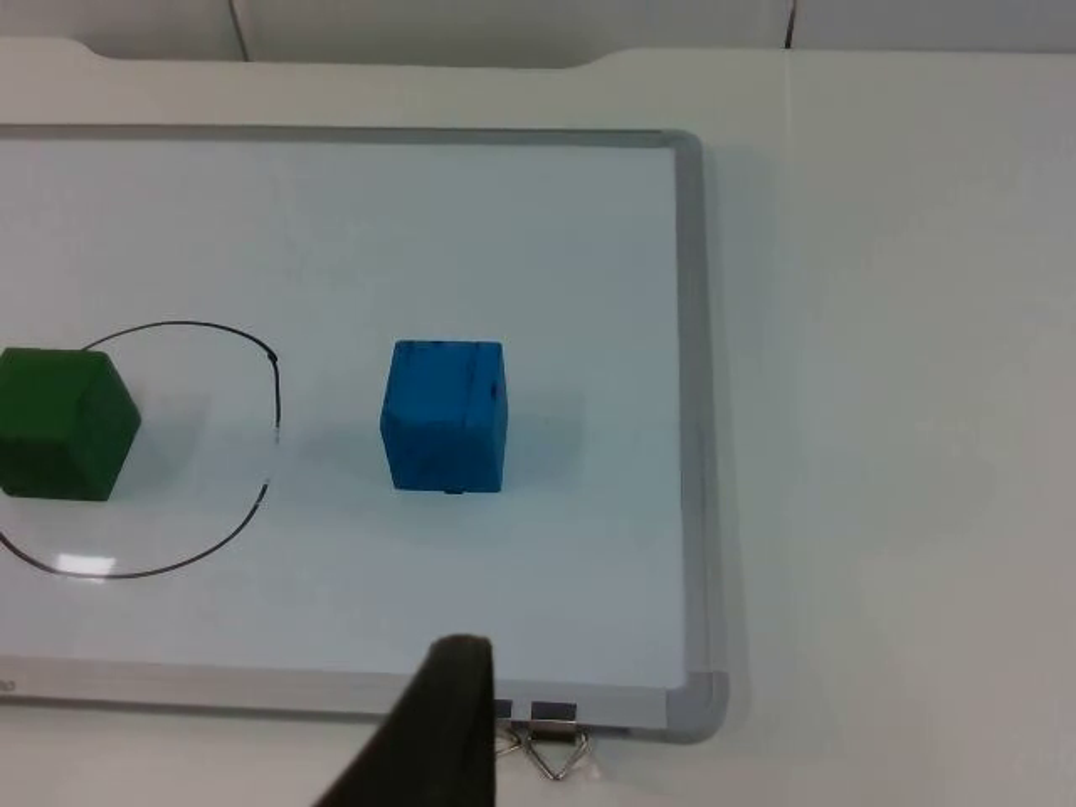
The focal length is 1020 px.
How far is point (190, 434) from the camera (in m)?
0.50
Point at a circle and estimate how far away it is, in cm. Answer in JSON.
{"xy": [269, 437], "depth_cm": 49.6}
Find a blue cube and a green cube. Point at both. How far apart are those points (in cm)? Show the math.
Blue cube: at (444, 416), depth ≈ 43.1 cm
Green cube: at (64, 422), depth ≈ 44.2 cm
Offset in the image plane ≈ 16.3 cm
Depth offset = 44.2 - 43.1 = 1.1 cm
Straight-line distance = √(offset in the image plane² + depth offset²) = √(16.3² + 1.1²) = 16.3 cm
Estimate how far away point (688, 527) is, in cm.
45.4
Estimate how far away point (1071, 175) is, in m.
0.60
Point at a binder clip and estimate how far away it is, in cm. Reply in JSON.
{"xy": [555, 740], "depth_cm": 39.9}
